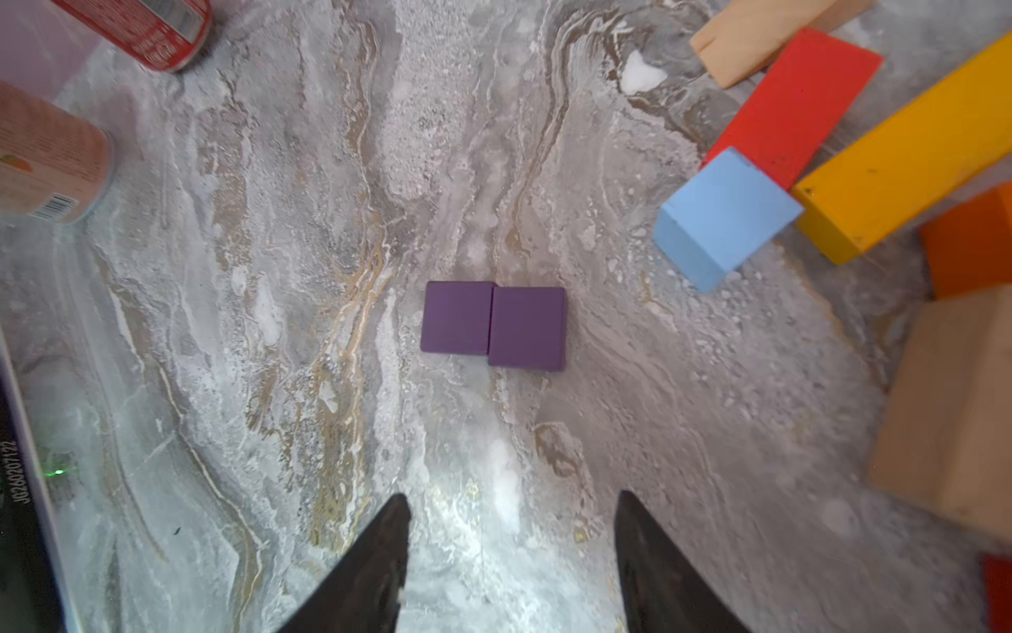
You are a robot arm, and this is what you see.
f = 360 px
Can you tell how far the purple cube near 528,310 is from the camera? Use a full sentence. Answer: The depth of the purple cube near 528,310 is 14.1 centimetres.
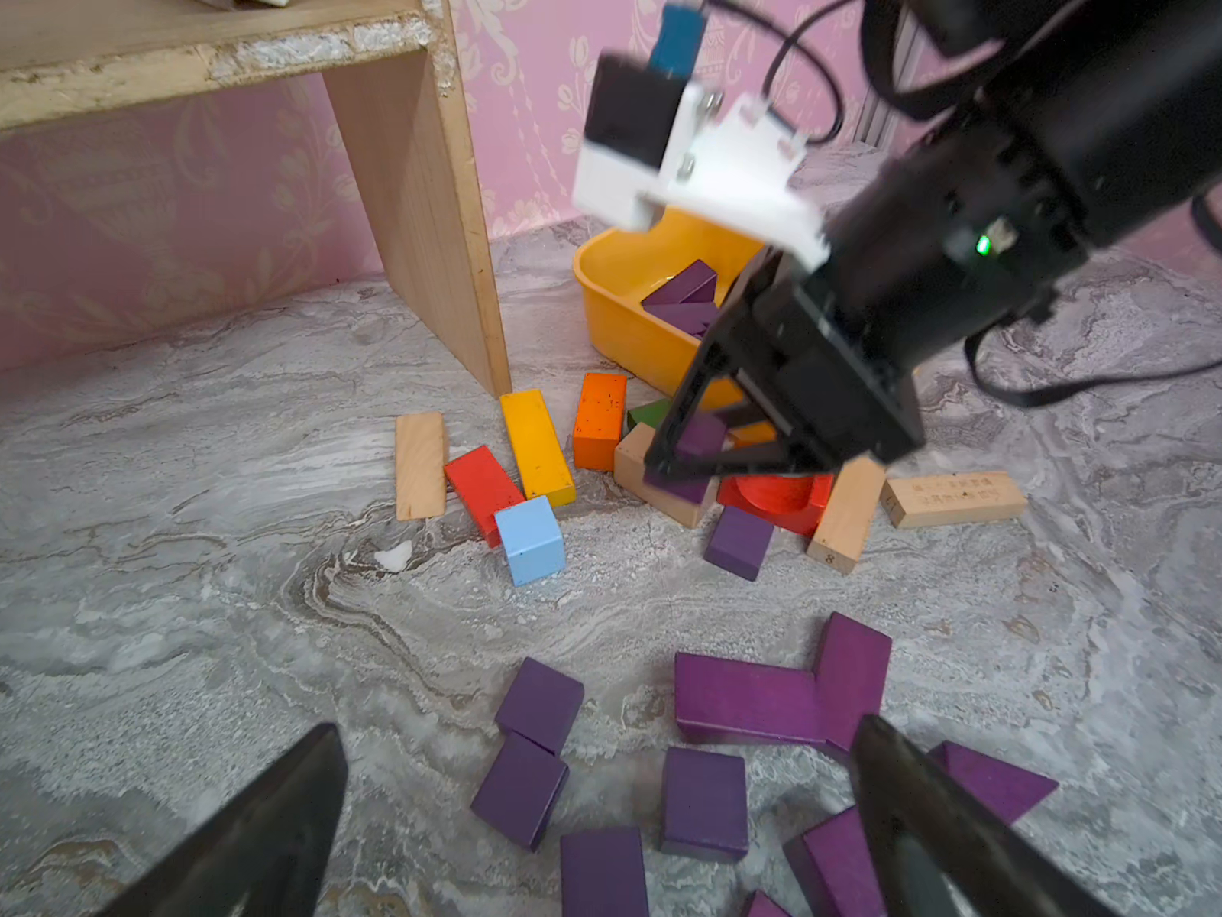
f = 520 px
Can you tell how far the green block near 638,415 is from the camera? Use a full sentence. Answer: The depth of the green block near 638,415 is 35.0 centimetres.
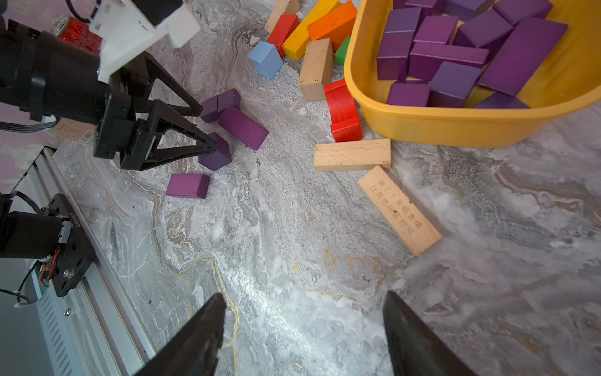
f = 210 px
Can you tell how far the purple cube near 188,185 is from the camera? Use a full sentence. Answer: The depth of the purple cube near 188,185 is 27.7 centimetres.
